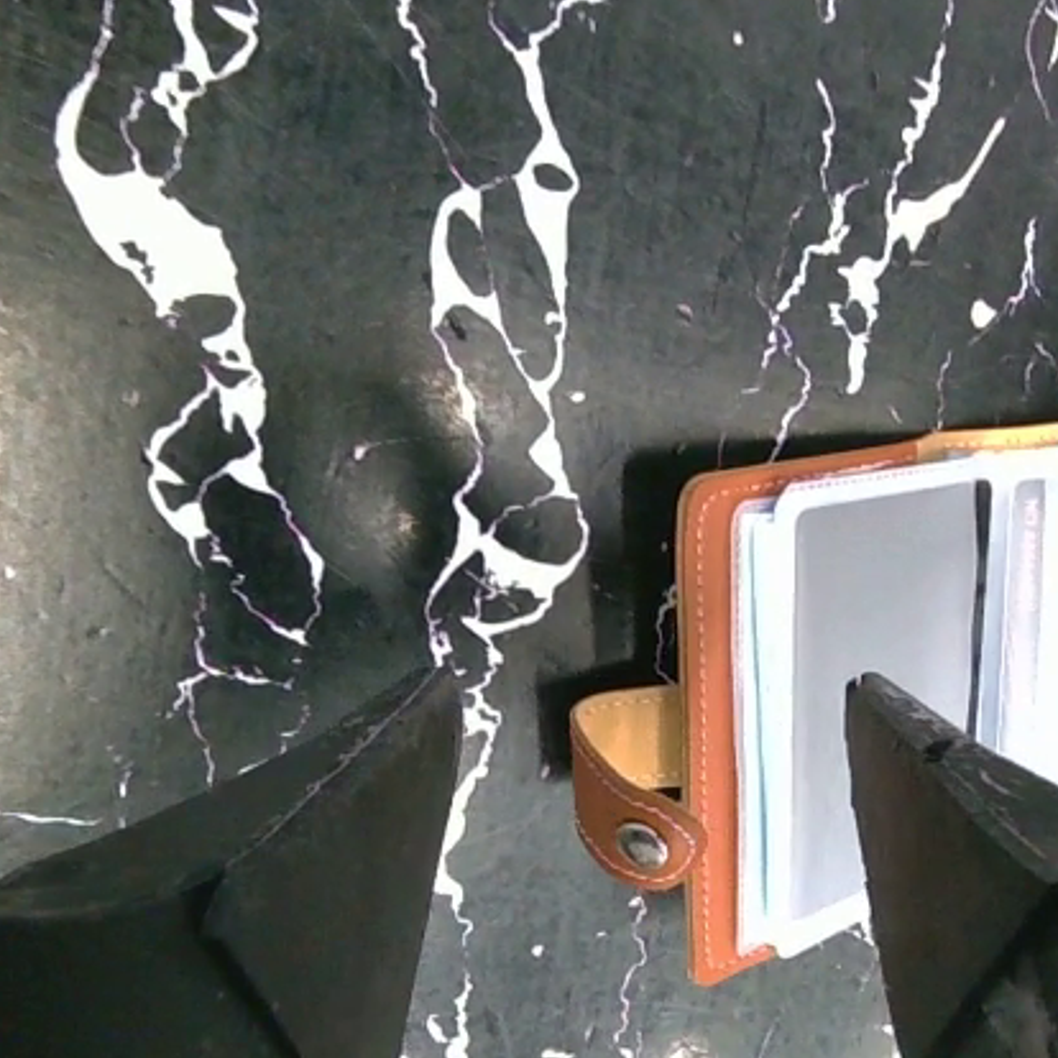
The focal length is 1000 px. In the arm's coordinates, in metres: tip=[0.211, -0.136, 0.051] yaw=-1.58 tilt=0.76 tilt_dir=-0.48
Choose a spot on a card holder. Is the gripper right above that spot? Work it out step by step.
Card holder: at (652, 750)
Spot straight below the gripper: (557, 619)
Gap right in the image ≈ 0.016 m
Gap up in the image ≈ -0.026 m
Image right, in the arm's axes = (cos(yaw), sin(yaw)) = (cos(-1.58), sin(-1.58)) = (-0.009, -1.000)
Image up, in the arm's axes = (-sin(yaw), cos(yaw)) = (1.000, -0.009)
Move = gap right * image right + gap up * image up = 0.016 * (-0.009, -1.000) + (-0.026) * (1.000, -0.009) = (-0.026, -0.016) m
Goal = tip + move = (0.211, -0.136) + (-0.026, -0.016) = (0.185, -0.152) m
Distance to move = sqrt((-0.026)^2 + (-0.016)^2) = 0.031 m
Lined up (within 0.02 m)? 0.031 >= 0.02, so no
